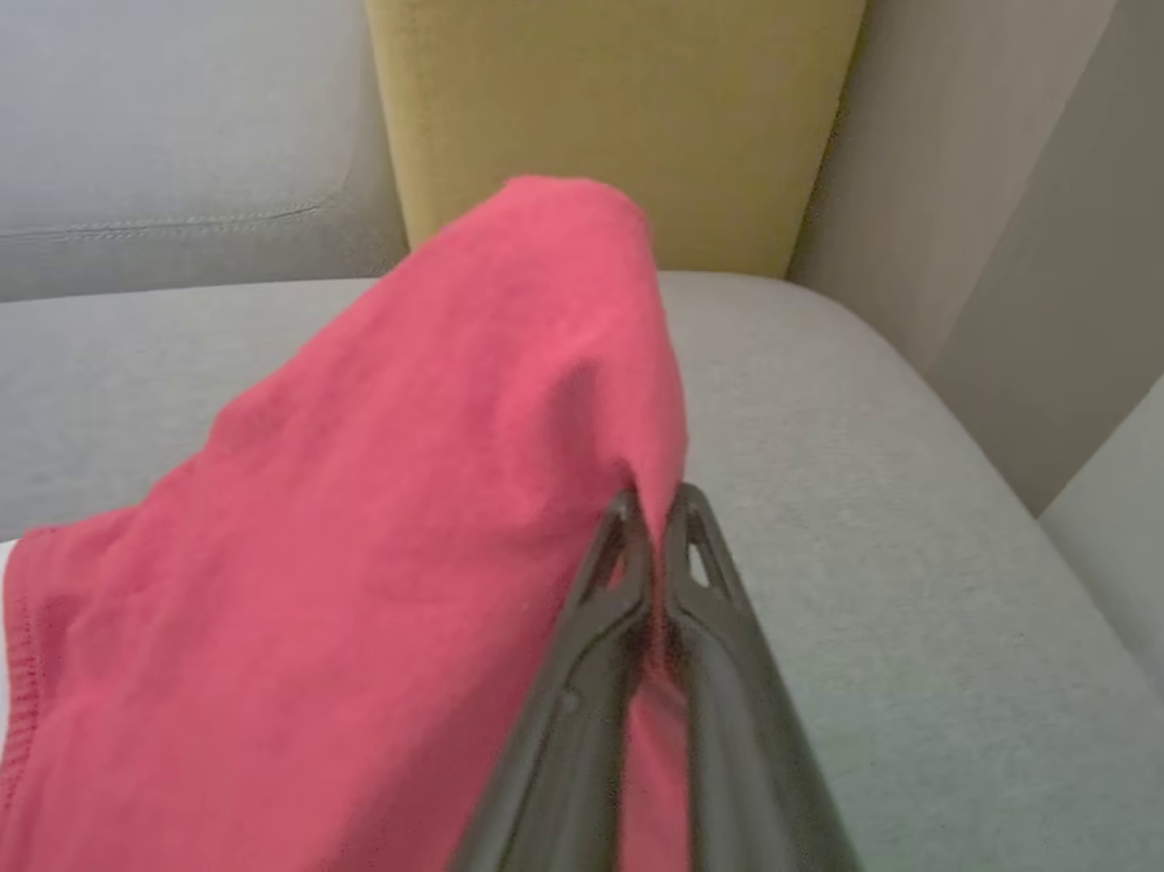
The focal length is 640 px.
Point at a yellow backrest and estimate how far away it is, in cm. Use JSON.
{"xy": [625, 64], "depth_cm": 38.1}
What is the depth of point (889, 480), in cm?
28.5
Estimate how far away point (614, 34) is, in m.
0.369
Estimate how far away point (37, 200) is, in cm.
42.1
